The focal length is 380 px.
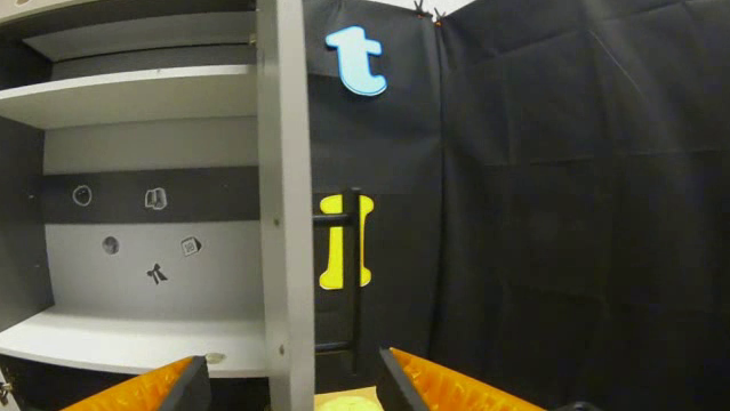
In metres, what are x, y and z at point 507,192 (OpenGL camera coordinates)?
(0.425, 0.040, -1.029)

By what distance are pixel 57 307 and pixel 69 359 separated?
276 millimetres

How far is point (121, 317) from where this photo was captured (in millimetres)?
574

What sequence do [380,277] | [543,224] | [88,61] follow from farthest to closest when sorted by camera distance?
[380,277] > [543,224] > [88,61]

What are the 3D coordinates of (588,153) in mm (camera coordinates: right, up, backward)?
(577, 137, -801)

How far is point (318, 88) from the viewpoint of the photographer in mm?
1087

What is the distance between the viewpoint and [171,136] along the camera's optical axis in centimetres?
65.3

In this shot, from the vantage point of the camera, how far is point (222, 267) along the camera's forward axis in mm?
697

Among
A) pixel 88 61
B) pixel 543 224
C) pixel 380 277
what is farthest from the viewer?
pixel 380 277

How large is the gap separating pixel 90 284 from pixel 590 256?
115.8 cm

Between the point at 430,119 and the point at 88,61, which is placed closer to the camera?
the point at 88,61

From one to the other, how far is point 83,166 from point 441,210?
1070mm

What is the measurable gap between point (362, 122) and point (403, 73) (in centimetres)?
27.9

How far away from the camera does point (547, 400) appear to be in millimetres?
821

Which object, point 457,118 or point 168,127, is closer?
point 168,127

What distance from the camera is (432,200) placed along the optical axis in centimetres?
123.0

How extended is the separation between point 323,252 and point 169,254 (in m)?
0.502

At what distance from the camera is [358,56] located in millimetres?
1135

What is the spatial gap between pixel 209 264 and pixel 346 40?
3.026ft

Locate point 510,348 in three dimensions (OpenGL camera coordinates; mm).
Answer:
(457, -479, -975)

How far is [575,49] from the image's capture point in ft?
2.592

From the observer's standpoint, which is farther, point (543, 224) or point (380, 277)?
point (380, 277)

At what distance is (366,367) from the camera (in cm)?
115.2
